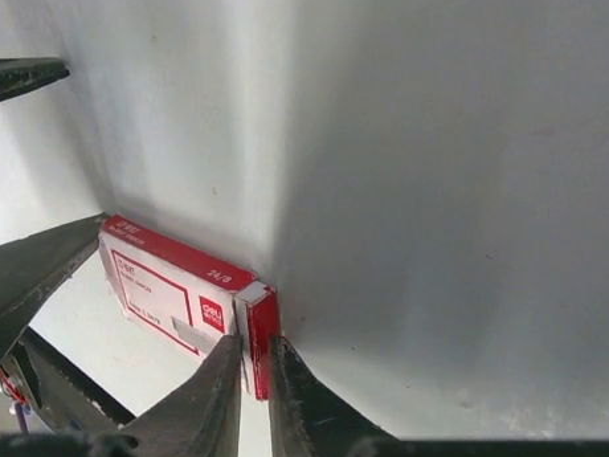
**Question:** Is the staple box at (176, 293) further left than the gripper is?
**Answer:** yes

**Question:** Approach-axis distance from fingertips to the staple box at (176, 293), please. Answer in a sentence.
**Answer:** In the gripper's forward direction, the gap from the tips to the staple box at (176, 293) measures 16 millimetres.

